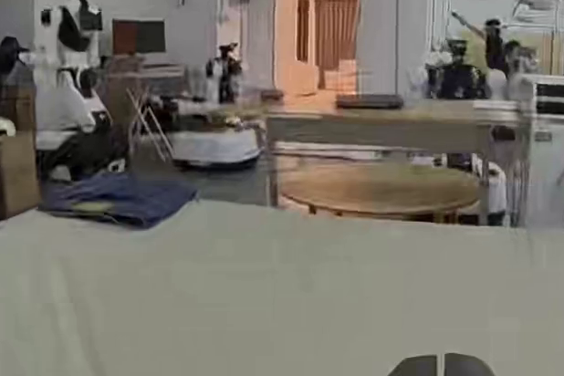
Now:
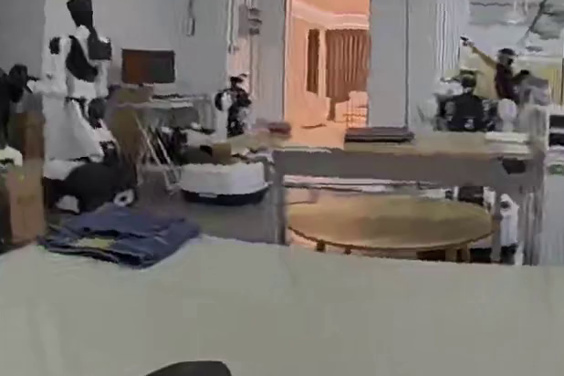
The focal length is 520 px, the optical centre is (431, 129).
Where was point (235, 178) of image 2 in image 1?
[226, 146]
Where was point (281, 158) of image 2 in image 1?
[273, 125]
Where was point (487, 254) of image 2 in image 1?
[475, 218]
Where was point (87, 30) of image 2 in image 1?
[78, 1]
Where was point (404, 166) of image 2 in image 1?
[394, 133]
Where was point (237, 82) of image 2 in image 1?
[228, 51]
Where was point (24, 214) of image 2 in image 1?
[17, 185]
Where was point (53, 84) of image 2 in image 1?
[45, 55]
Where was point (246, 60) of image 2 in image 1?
[236, 29]
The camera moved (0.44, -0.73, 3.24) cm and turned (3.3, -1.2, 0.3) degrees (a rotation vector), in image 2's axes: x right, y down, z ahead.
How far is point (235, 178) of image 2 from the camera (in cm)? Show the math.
Same point in image 1: (226, 146)
Lens distortion: too large to triangulate
Depth by eye: about 376.1 cm
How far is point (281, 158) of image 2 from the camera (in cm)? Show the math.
Same point in image 1: (273, 125)
Lens distortion: small
With the camera's turn undone = (273, 125) rotated by (-3.3, 1.2, -0.3) degrees = (285, 156)
Shift in x = 285 - 281 = 4 px, too small to triangulate
Depth by eye: about 166.3 cm
